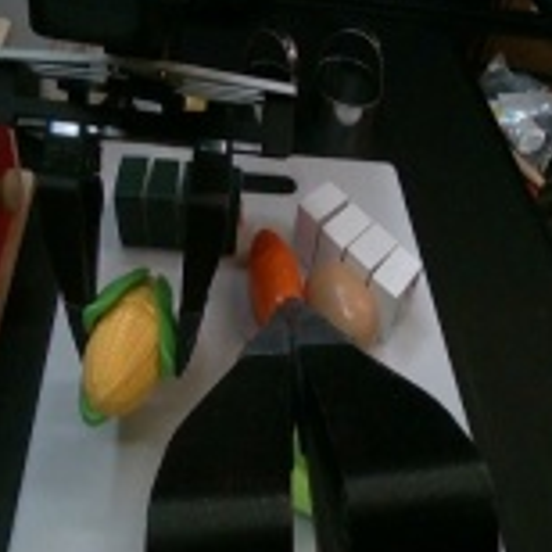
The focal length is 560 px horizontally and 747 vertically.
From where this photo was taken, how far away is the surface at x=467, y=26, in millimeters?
667
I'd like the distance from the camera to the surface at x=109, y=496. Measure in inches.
12.2
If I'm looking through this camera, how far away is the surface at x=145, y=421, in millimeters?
335
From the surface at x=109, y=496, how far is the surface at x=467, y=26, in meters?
0.576
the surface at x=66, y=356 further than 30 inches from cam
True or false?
false
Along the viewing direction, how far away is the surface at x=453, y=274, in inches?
17.1
